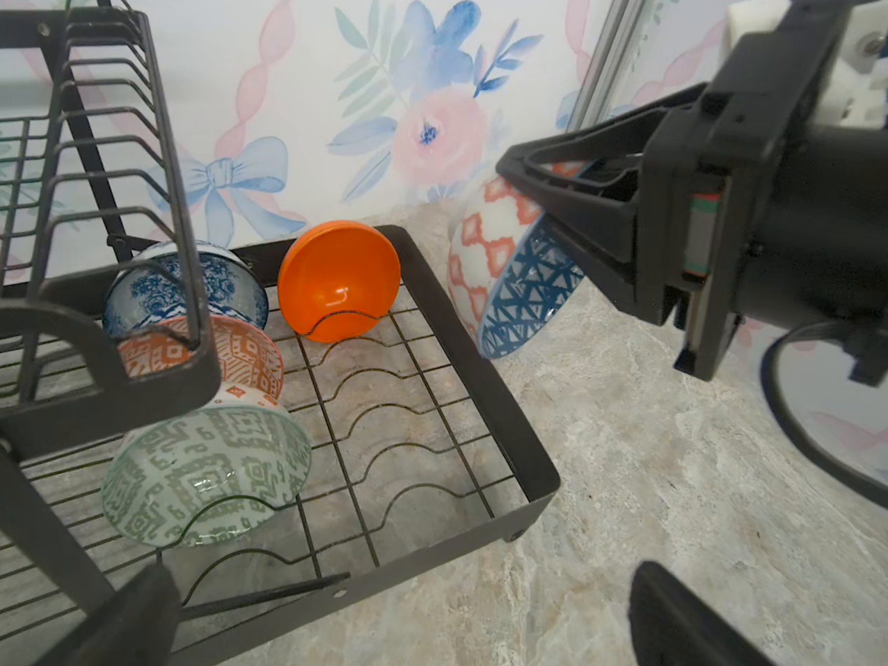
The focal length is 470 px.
Considering the dark blue geometric bowl seen at <519, 274> and the red-orange patterned bowl seen at <244, 354>, the object closer to the gripper's fingertips is the dark blue geometric bowl.
For the plain orange bowl seen at <338, 281> and the grey-green patterned bowl seen at <209, 476>, the object closer to the fingertips of the gripper is the grey-green patterned bowl.
Comparing the blue-and-white bowl seen at <228, 287> with the dish rack seen at <534, 462>, the object farther away from the gripper's fingertips is the blue-and-white bowl.
